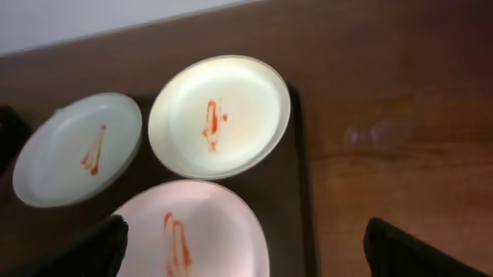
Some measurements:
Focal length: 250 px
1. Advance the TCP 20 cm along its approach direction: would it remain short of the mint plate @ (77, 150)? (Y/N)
Y
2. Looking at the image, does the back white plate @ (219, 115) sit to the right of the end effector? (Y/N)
N
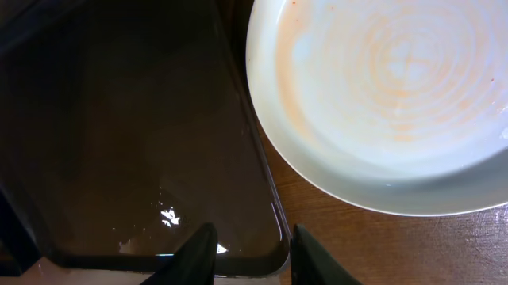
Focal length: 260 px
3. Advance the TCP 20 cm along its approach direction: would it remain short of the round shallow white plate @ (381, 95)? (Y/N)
N
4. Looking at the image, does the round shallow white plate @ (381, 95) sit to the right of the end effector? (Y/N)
Y
